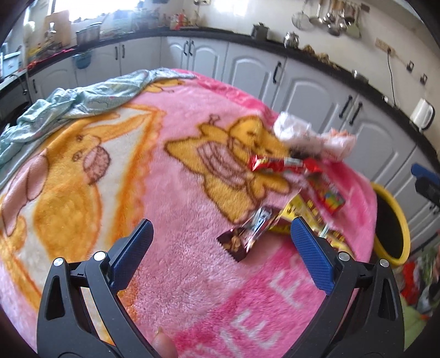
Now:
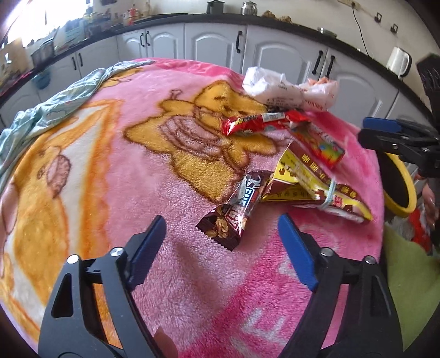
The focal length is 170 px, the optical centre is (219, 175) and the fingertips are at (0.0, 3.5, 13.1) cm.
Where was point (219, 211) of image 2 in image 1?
[236, 230]
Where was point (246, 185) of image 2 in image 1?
[259, 215]
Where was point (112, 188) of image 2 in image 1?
[149, 192]
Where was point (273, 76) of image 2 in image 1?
[301, 125]
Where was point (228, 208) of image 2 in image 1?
[242, 230]
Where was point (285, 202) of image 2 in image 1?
[286, 235]
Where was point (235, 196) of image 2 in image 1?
[249, 222]
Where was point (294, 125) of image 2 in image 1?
[307, 174]
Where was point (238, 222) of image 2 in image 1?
[248, 242]
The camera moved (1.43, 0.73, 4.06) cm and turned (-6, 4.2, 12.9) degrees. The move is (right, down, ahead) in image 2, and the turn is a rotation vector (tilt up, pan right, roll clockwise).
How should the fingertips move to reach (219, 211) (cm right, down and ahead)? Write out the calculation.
In image 1: (236, 230)
Lens distortion: small
With the camera's turn undone = (236, 230) rotated by (6, -4.2, -12.9) degrees = (233, 207)
Parallax in x = 233 - 219 = 14 px
Pixels from centre = 233 - 219 = 14 px
Depth = (focal length * move right - pixels from centre * move ahead) / parallax = (170 * 1.43 - 14 * 4.06) / 14 = (243.1 - 56.84) / 14 = 186.26 / 14 = 13.3 cm
Right of the camera = (x - centre x) * depth / focal length = (219 - 219) * 13.3 / 170 = 0.0 cm
Down from the camera = (y - centre y) * depth / focal length = (211 - 175) * 13.3 / 170 = 2.8 cm
Offset = (right, down, depth) - fingertips = (0.0, 2.8, 13.3) - (0.0, 3.5, 13.1) = (0.0, -0.7, 0.2) cm
Is that point where the fingertips would close? yes
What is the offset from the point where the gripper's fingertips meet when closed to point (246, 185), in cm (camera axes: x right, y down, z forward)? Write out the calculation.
In image 1: (259, 215)
Lens distortion: small
With the camera's turn undone = (259, 215) rotated by (6, -4.2, -12.9) degrees = (251, 188)
Parallax in x = 251 - 246 = 5 px, too small to triangulate
Estimated depth: about 14.6 cm
Right of the camera = (x - centre x) * depth / focal length = (246 - 219) * 14.6 / 170 = 2.3 cm
Down from the camera = (y - centre y) * depth / focal length = (185 - 175) * 14.6 / 170 = 0.9 cm
Offset = (right, down, depth) - fingertips = (2.3, 0.9, 14.6) - (0.0, 3.5, 13.1) = (2.3, -2.6, 1.5) cm
Is that point where the fingertips would close? no
